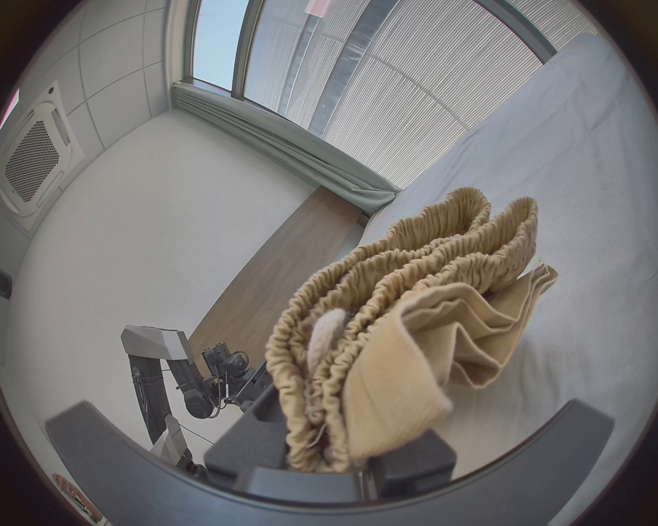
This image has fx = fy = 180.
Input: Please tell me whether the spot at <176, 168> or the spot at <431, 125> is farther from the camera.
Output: The spot at <176, 168>
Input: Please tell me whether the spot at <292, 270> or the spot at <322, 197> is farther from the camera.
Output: The spot at <322, 197>
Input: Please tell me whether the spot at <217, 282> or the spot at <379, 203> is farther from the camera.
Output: The spot at <379, 203>
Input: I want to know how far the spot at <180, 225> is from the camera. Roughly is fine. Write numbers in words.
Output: Ninety centimetres
